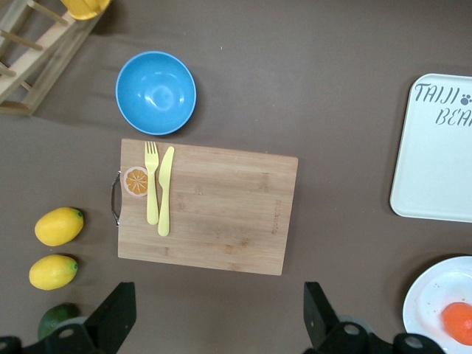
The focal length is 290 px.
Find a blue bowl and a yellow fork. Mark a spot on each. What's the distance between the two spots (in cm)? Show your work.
Blue bowl: pixel (156, 91), depth ≈ 51.2 cm
Yellow fork: pixel (151, 155), depth ≈ 52.8 cm
Offset in the image plane ≈ 11.3 cm
Depth offset = 52.8 - 51.2 = 1.6 cm
Distance = sqrt(offset in the image plane^2 + depth offset^2) = sqrt(11.3^2 + 1.6^2) = 11.4 cm
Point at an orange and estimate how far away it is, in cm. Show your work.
Pixel: (135, 178)
Opposite edges: (135, 166), (135, 195)
Size in pixels = 195 - 166 = 29 px
Physical size ≈ 5.6 cm
Depth = focal length * physical size / size in pixels = 290 * 5.6 / 29 = 56.0 cm
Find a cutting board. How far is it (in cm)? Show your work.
Pixel: (231, 195)
Opposite edges: (122, 196), (290, 218)
Size in pixels = sqrt((290 - 122)^2 + (218 - 196)^2) = 169 px
Physical size ≈ 32.6 cm
Depth = focal length * physical size / size in pixels = 290 * 32.6 / 169 = 55.9 cm
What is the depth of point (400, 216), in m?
0.560
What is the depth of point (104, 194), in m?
0.559
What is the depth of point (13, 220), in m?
0.570
